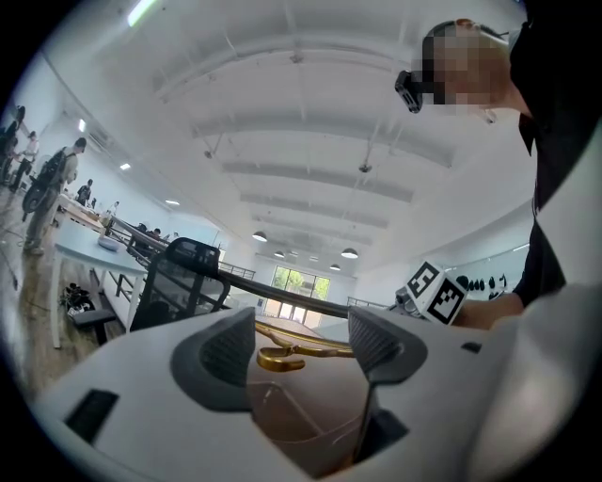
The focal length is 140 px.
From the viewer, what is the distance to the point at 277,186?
4.203 meters

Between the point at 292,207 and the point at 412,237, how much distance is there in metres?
3.689

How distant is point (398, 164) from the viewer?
2326 mm

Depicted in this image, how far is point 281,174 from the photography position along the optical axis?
350.1cm

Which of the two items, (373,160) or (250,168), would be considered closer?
(373,160)

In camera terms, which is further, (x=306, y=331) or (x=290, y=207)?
(x=290, y=207)

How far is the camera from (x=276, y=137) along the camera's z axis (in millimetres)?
2579

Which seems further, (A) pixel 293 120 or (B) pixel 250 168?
(B) pixel 250 168

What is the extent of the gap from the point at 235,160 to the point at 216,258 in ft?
12.484

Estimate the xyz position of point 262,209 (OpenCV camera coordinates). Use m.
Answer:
(-1.513, -1.152, 5.434)

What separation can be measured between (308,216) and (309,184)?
1.519 meters

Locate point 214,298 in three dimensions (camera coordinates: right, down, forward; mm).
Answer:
(-476, 334, 678)

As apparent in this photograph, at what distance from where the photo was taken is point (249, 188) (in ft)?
15.090

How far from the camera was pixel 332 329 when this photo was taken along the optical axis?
1929 mm

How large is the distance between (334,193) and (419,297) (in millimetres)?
3948

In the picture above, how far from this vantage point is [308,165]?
119.28 inches

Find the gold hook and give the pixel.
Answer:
[283, 359]

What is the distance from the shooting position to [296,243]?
21.804ft
